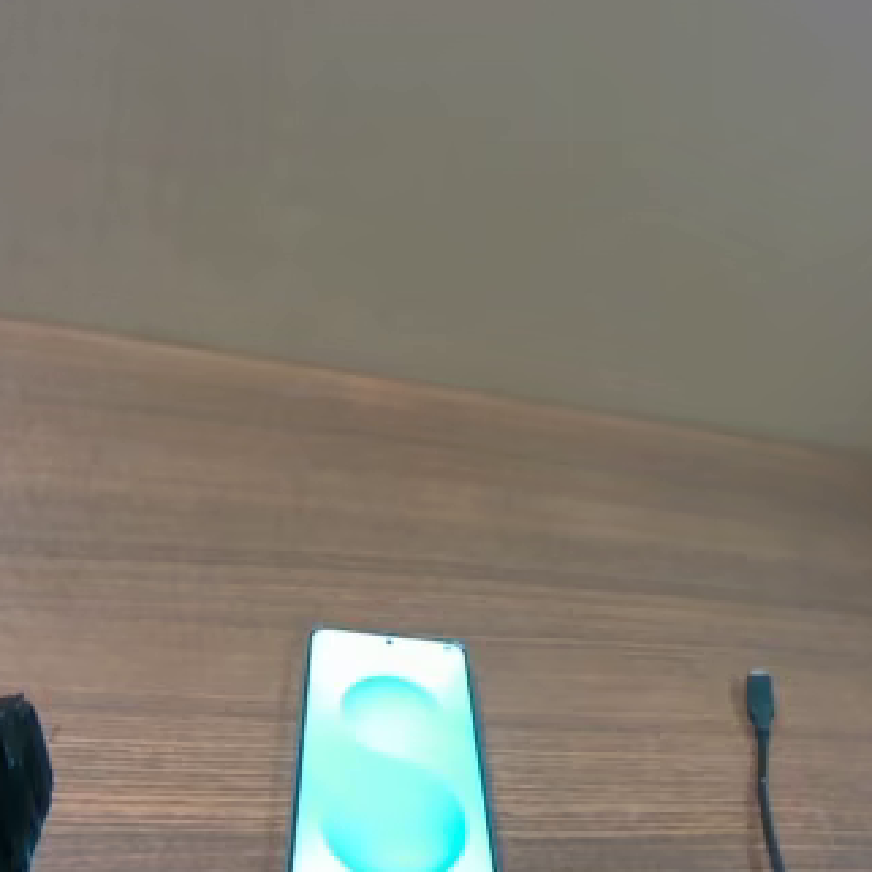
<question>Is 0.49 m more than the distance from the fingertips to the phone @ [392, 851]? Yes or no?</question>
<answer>Yes.</answer>
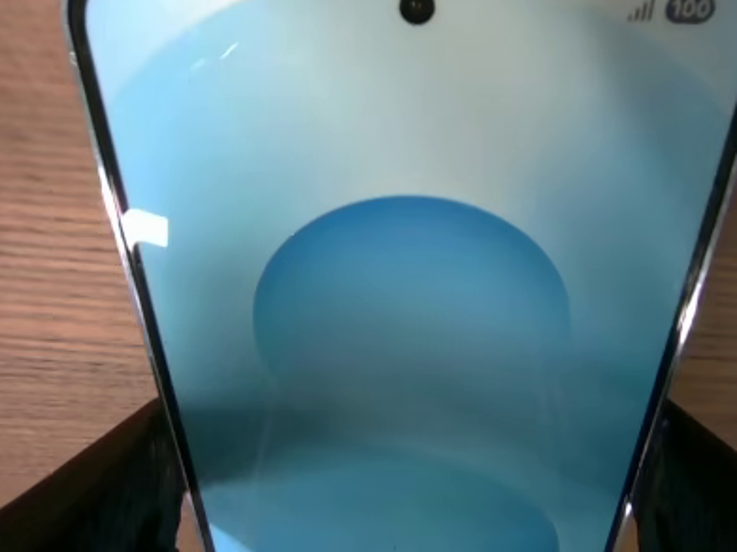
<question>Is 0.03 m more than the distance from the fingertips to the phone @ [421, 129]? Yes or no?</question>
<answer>No.</answer>
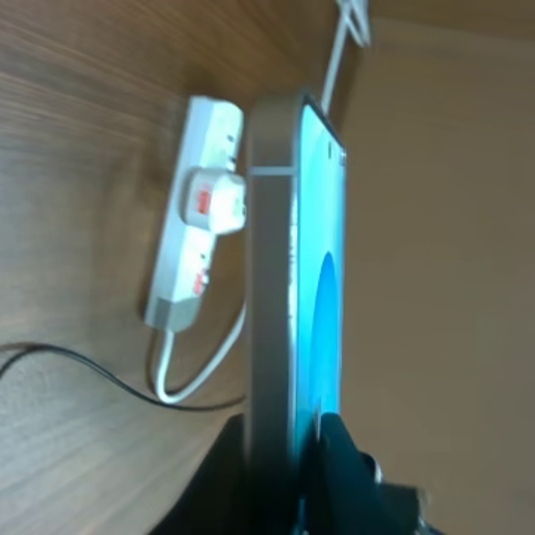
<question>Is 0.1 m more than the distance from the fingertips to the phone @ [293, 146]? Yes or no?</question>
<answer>Yes.</answer>
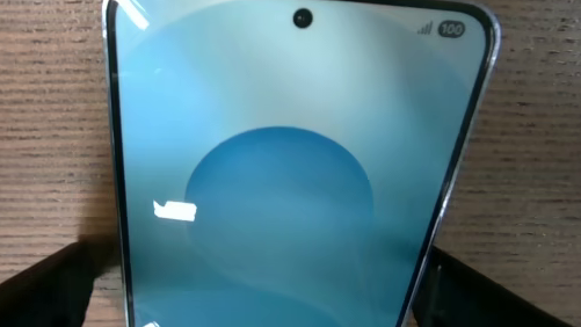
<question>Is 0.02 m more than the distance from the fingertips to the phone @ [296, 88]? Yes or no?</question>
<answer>No.</answer>
